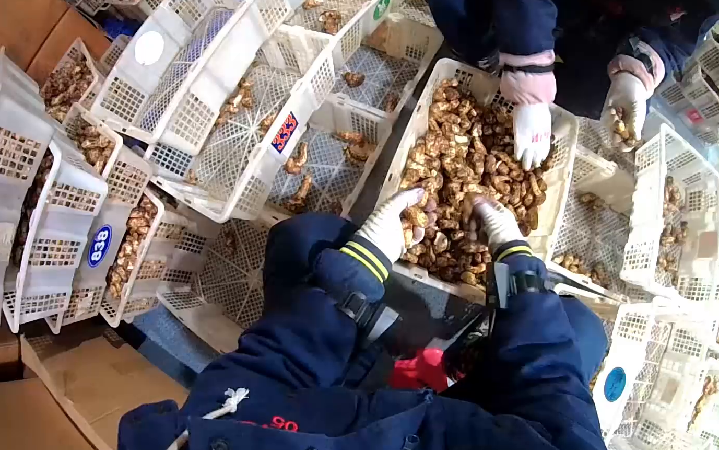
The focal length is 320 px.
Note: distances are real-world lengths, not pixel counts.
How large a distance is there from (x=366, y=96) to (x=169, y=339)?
1058 millimetres

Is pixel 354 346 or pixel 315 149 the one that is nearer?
pixel 354 346

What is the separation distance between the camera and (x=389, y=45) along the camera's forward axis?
3.199 feet

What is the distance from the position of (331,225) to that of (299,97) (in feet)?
1.059

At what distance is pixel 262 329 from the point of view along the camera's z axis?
1.191 feet

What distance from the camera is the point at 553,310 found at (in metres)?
0.363

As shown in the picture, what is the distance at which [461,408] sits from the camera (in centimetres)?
27.5

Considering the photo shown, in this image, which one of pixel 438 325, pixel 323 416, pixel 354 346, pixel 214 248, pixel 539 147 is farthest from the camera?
pixel 214 248

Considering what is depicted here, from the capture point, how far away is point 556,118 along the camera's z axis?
0.632 metres

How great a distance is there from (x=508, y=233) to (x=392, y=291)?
1.549 feet

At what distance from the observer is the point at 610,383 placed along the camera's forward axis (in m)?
0.539

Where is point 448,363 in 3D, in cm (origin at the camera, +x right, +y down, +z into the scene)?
(23.3, 36.6, 77.2)

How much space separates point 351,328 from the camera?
0.398 metres

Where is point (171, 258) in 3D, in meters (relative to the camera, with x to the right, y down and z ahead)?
(-0.540, 0.082, 0.796)

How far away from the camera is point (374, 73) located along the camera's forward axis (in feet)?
3.306

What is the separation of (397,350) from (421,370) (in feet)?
0.499

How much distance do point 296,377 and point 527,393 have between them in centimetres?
26.5

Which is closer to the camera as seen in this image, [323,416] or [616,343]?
[323,416]

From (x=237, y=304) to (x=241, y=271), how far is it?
0.104m

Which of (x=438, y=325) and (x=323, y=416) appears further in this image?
(x=438, y=325)

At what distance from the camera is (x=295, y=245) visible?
478 mm

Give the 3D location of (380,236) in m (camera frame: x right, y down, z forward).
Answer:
(0.029, 0.016, 0.437)

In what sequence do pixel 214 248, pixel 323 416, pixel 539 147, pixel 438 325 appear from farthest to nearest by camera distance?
pixel 214 248, pixel 438 325, pixel 539 147, pixel 323 416
